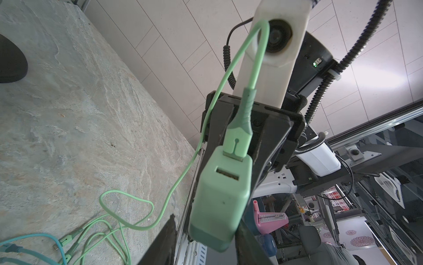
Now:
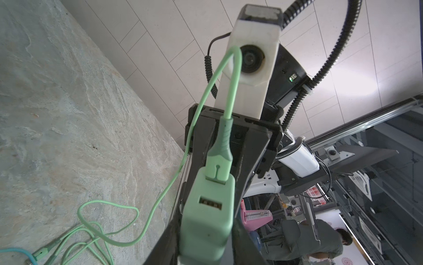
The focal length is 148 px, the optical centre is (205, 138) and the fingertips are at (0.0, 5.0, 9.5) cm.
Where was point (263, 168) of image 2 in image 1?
[281, 160]
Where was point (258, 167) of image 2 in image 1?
[276, 157]
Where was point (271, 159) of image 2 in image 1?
[290, 151]
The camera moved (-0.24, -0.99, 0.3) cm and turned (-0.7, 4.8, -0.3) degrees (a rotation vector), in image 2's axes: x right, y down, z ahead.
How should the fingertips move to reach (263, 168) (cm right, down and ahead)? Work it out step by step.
Same point in image 1: (281, 160)
Lens distortion: small
With the camera's turn undone = (281, 160) rotated by (0.7, -4.8, 0.3) degrees = (266, 158)
Shift in y = 158 - 168 = -10 px
Pixels from centre = 158 - 138 = 20 px
Depth = (focal length · move down - pixels from centre · move ahead) / shift = (148 · (-0.99) - 20 · 0.3) / (-10) = (-146.52 - 6) / (-10) = -152.52 / (-10) = 15.3 cm
Right of the camera ≈ 6.0 cm
Down from the camera ≈ 2.9 cm
Offset = (right, down, depth) - fingertips = (6.0, 2.9, 15.3) - (0.0, 5.0, 9.5) = (6.0, -2.1, 5.8) cm
Between the fingers? no
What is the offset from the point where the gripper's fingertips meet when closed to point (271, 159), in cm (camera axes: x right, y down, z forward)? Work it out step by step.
Same point in image 1: (290, 151)
Lens distortion: small, but non-square pixels can throw off triangulation
Estimated depth ≈ 15.3 cm
Right of the camera ≈ 6.8 cm
Down from the camera ≈ 2.0 cm
Offset = (right, down, depth) - fingertips = (6.8, 2.0, 15.3) - (0.0, 5.0, 9.5) = (6.8, -3.0, 5.8) cm
Between the fingers? no
